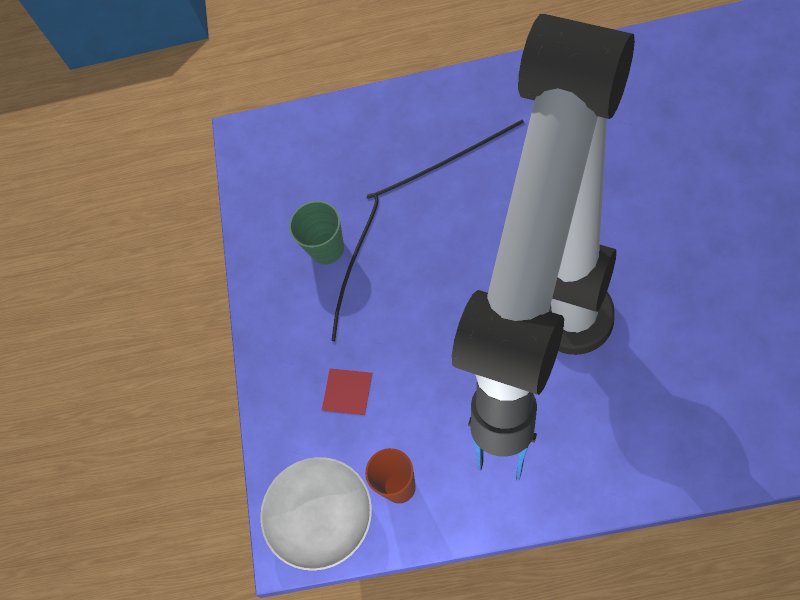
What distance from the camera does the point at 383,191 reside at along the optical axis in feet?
6.32

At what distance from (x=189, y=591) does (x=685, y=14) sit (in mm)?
1549

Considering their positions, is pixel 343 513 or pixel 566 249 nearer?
pixel 566 249

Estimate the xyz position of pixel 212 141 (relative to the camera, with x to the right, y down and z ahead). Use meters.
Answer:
(-0.480, -0.406, 2.873)

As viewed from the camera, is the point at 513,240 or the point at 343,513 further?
the point at 343,513

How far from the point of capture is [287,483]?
5.668ft

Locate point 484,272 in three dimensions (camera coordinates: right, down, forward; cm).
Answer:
(13.9, -4.5, 184.1)

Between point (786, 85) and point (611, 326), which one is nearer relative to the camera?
point (611, 326)

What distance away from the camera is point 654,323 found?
1.76 metres

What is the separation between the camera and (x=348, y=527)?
1706mm

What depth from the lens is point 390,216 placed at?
1.91 metres

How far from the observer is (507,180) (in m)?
1.90

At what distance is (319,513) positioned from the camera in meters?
1.72

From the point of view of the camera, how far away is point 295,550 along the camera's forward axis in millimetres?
1695

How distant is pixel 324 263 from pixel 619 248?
489 mm

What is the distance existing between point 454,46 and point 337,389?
4.432 ft

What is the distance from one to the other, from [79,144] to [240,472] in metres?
1.02
